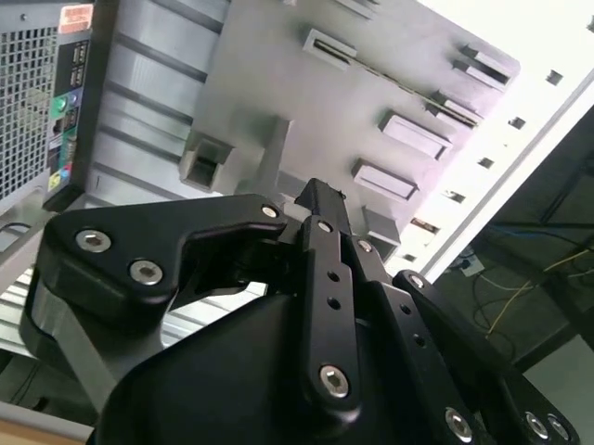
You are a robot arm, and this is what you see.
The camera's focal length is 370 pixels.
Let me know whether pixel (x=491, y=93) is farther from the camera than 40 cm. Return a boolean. False
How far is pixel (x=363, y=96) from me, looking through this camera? 29.1 cm
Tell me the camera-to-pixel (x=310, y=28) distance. 26.7 cm
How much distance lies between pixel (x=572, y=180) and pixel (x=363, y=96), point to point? 119.6 cm
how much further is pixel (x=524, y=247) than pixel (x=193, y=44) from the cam 102.6 cm
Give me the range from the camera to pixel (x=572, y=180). 115.6 cm
